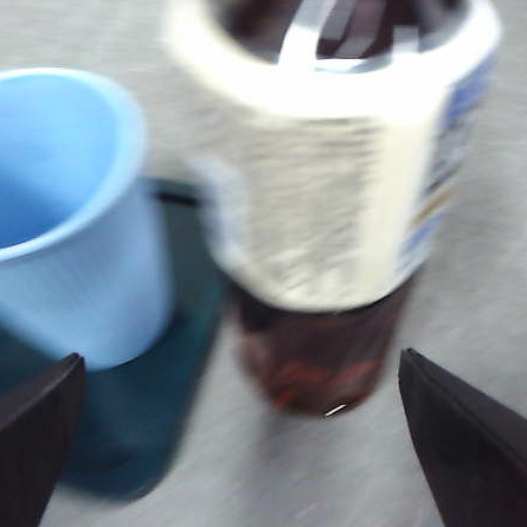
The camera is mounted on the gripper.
Question: If the blue cup located at (7, 188) were nudged away from the picture's centre line, which way would it travel, right or left?
A: left
B: right
Answer: A

Question: After exchanging the positions of the dark bottle located at (341, 71) and the blue cup located at (7, 188), would the camera see the blue cup located at (7, 188) as the more distant of the two?
A: yes
B: no
Answer: B

Question: Is the claim 'the blue cup located at (7, 188) is nearer the camera than the dark bottle located at (341, 71)' false?
A: no
B: yes
Answer: B

Question: If this camera image were flipped horizontally once, which side of the blue cup located at (7, 188) would the dark bottle located at (341, 71) be on: left or right?
A: right
B: left
Answer: B

